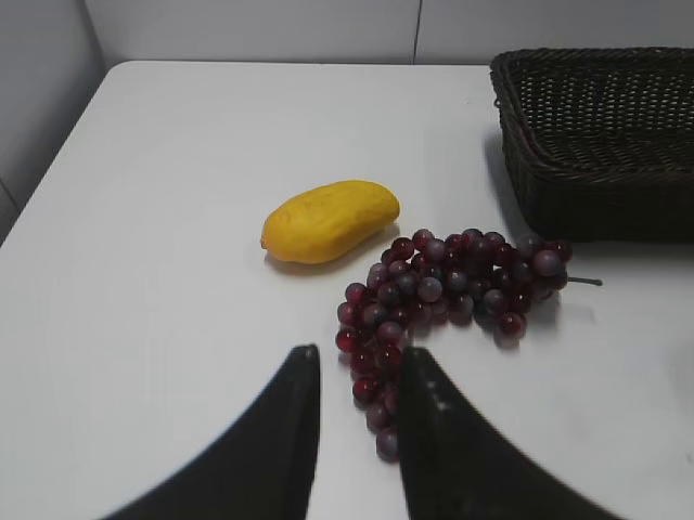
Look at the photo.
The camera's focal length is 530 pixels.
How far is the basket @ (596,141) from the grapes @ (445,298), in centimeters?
31.1 cm

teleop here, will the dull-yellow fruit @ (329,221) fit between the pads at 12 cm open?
Yes

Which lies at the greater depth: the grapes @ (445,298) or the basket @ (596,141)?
The basket

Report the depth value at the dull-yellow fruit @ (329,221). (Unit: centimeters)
42.0 cm

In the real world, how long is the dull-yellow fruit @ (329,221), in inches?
4.6 in

